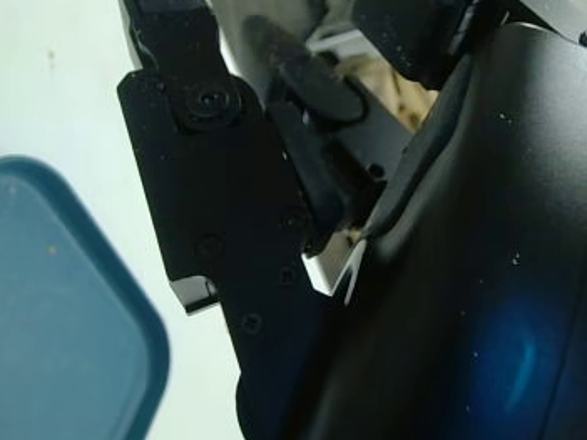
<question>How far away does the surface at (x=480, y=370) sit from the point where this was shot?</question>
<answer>The surface at (x=480, y=370) sits about 5 cm away.</answer>
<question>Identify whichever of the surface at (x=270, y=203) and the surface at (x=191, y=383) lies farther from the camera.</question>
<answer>The surface at (x=191, y=383), it's more distant.</answer>
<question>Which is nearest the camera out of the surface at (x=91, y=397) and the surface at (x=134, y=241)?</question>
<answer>The surface at (x=91, y=397), by the look of it.</answer>
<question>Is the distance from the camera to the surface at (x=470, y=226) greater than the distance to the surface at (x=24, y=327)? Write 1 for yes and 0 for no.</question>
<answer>0</answer>
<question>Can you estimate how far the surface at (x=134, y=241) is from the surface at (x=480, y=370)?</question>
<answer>Straight line: 30 cm.</answer>
